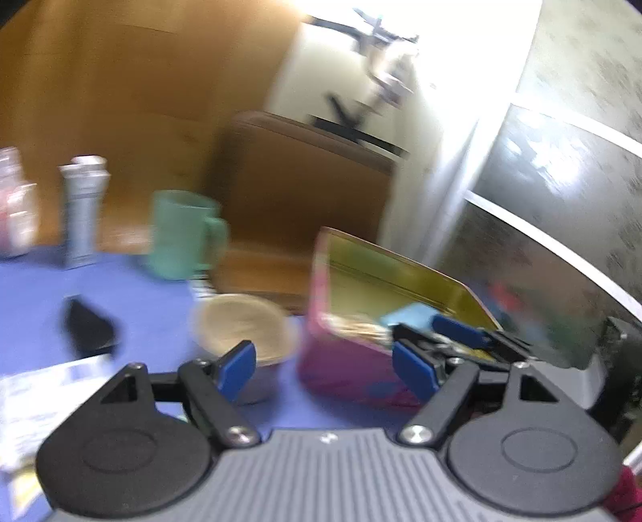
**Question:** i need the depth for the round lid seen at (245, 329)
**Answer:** Estimated at 22.0 cm.

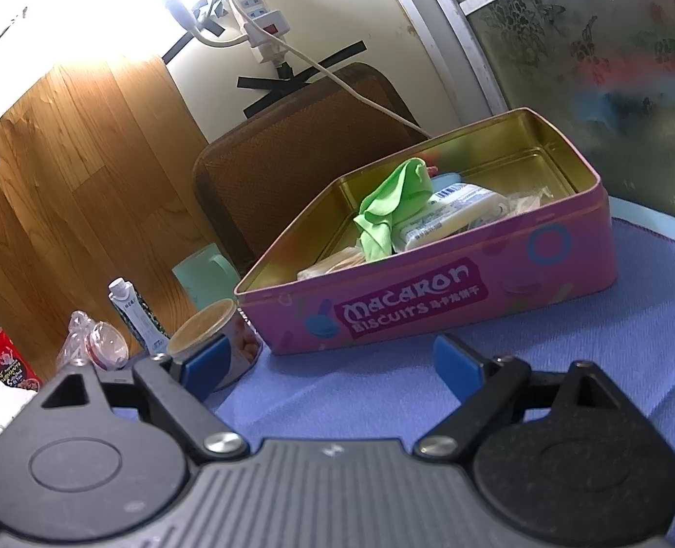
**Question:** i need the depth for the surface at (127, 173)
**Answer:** Estimated at 51.3 cm.

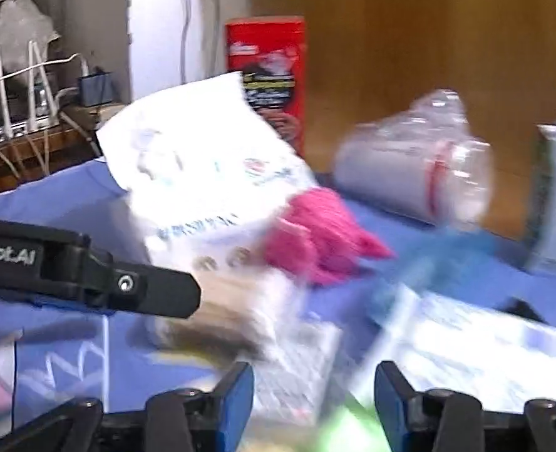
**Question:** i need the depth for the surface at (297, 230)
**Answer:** Estimated at 28.2 cm.

